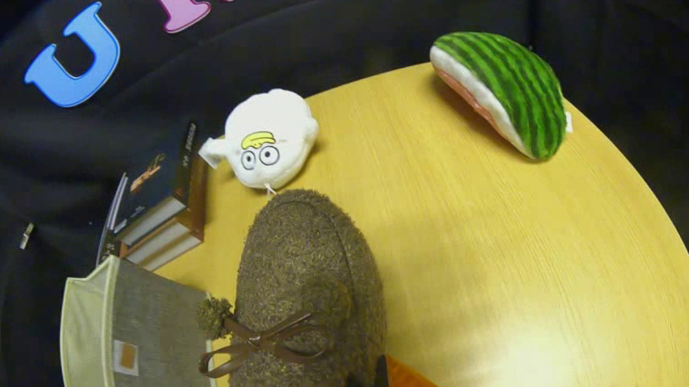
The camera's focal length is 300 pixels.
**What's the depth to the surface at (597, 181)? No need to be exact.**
~0.28 metres

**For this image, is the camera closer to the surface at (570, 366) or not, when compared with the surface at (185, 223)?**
yep

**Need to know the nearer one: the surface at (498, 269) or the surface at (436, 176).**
the surface at (498, 269)

